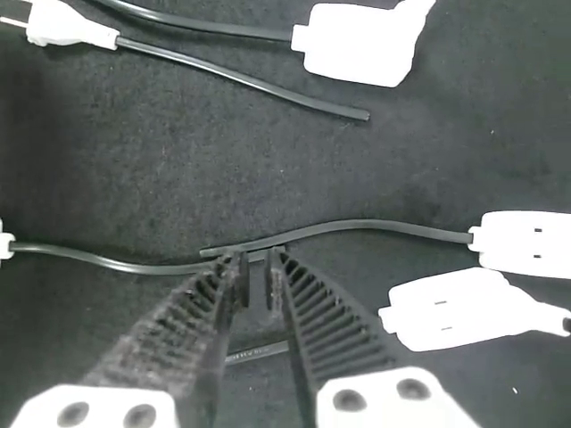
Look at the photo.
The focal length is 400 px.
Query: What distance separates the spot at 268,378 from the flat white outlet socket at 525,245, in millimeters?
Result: 132
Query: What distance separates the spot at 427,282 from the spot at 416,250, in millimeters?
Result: 16
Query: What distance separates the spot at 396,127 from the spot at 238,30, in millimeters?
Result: 92
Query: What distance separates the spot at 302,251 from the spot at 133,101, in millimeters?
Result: 113
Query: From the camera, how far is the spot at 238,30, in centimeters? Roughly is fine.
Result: 20
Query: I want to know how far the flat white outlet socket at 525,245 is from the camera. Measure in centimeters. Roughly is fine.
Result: 18
